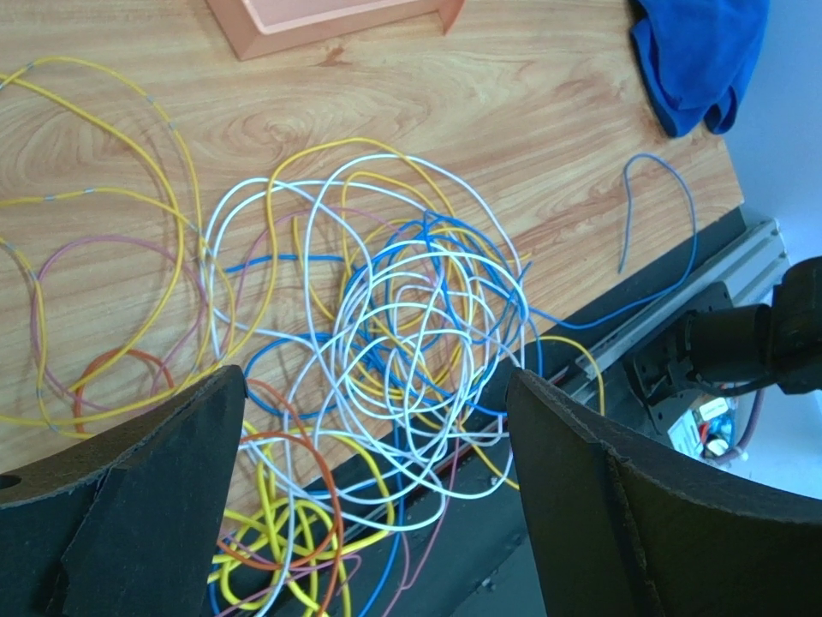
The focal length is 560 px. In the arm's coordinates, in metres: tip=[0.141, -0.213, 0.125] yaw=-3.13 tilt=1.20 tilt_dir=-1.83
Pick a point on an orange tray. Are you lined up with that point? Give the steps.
Orange tray: pixel (288, 26)
Going straight down, the gripper lands at: (222, 408)
Error right in the image: about 0.005 m
Error up in the image: about 0.176 m
Image right, in the arm's axes = (cos(yaw), sin(yaw)) = (cos(-3.13), sin(-3.13)) = (-1.000, -0.012)
Image up, in the arm's axes = (-sin(yaw), cos(yaw)) = (0.012, -1.000)
Move = error right * image right + error up * image up = 0.005 * (-1.000, -0.012) + 0.176 * (0.012, -1.000) = (-0.003, -0.176) m
New position = tip + move = (0.141, -0.213) + (-0.003, -0.176) = (0.138, -0.389) m
Length of the move = sqrt((-0.003)^2 + (-0.176)^2) = 0.176 m
Lined up (within 0.02 m)? 0.176 >= 0.02, so no
